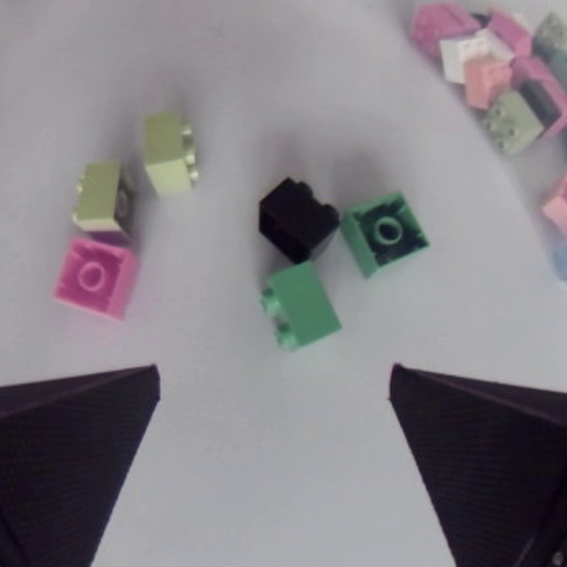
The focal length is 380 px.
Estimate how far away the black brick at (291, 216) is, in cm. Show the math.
Physical size ≈ 3.2 cm
Edge pixels: (268, 194), (321, 243)
Apparent size = √((321 - 268)² + (243 - 194)²) = 72 px
Distance from the camera = focal length · physical size / apparent size = 380 · 3.2 / 72 = 16.9 cm
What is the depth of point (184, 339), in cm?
17.3
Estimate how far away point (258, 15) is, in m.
0.237
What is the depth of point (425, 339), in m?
0.180
